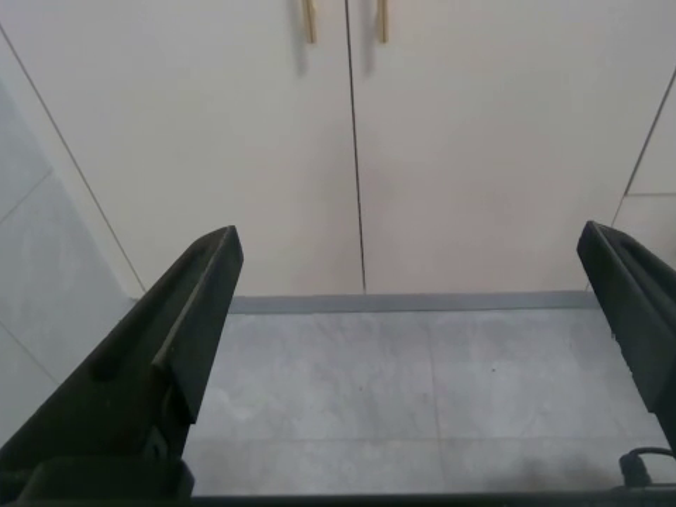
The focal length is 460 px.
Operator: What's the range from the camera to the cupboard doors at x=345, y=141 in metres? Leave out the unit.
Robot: 0.631
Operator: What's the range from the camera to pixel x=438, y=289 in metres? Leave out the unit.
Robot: 0.832
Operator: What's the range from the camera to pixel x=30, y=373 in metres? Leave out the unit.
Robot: 0.644
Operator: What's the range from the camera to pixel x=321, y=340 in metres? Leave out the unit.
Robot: 0.929
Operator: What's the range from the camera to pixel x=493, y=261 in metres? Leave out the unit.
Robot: 0.772
